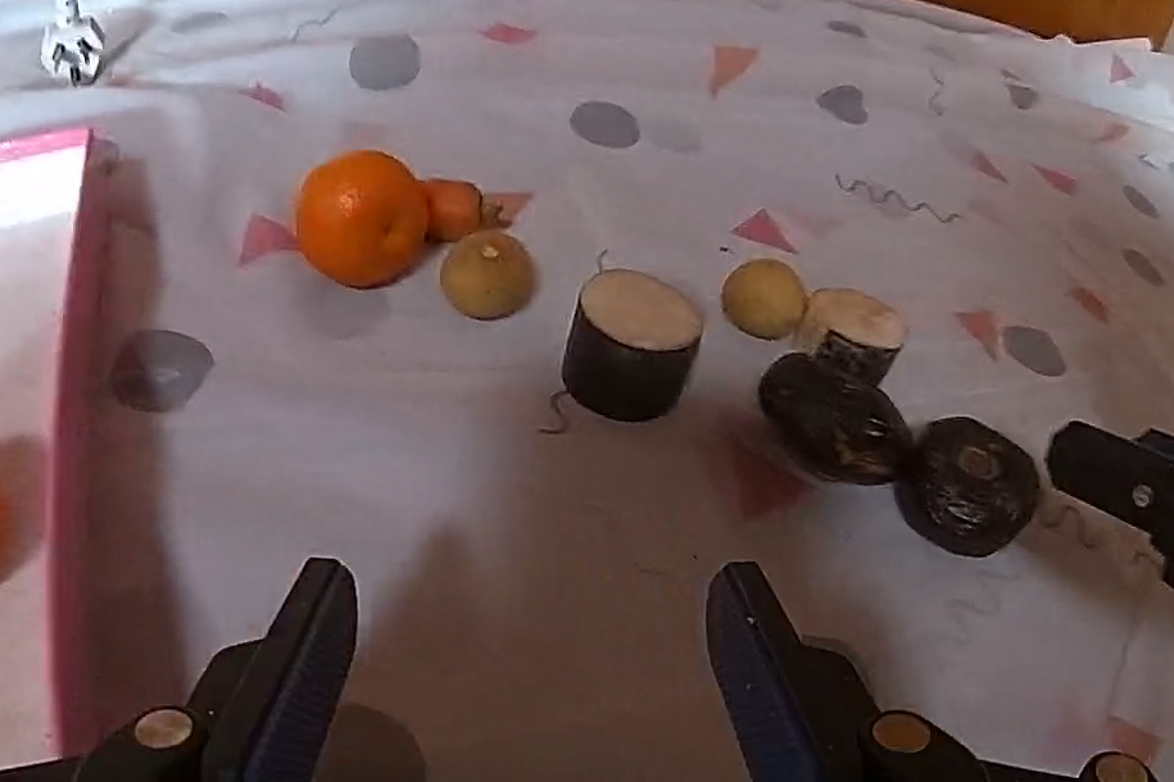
[request] i wonder if the big orange located at (x=359, y=222) is wider than 95 millimeters
[reply] No
